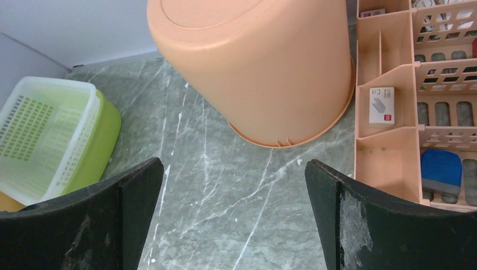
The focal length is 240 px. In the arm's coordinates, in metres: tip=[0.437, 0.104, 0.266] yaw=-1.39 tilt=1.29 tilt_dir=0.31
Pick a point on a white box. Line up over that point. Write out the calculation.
White box: at (381, 94)
Where the gripper would land: (305, 206)
Error right in the picture ≈ 0.125 m
Error up in the picture ≈ 0.140 m
Picture right, in the arm's axes = (cos(yaw), sin(yaw)) = (cos(-1.39), sin(-1.39)) = (0.180, -0.984)
Picture up, in the arm's axes = (-sin(yaw), cos(yaw)) = (0.984, 0.180)
Move = error right × picture right + error up × picture up = 0.125 × (0.180, -0.984) + 0.140 × (0.984, 0.180) = (0.160, -0.098) m
Goal = tip + move = (0.437, 0.104) + (0.160, -0.098) = (0.597, 0.006) m
Length of the move = √(0.160² + (-0.098)²) = 0.188 m
Lined up to begin with (within 0.02 m)? 0.188 ≥ 0.02, so no
